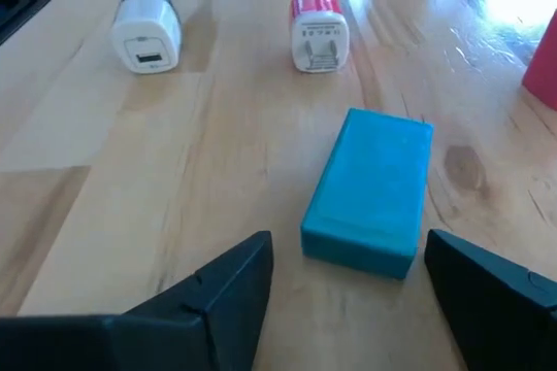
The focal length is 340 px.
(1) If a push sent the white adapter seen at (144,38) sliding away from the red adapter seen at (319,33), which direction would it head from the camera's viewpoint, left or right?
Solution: left
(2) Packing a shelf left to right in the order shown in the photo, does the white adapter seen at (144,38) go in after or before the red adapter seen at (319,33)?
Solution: before
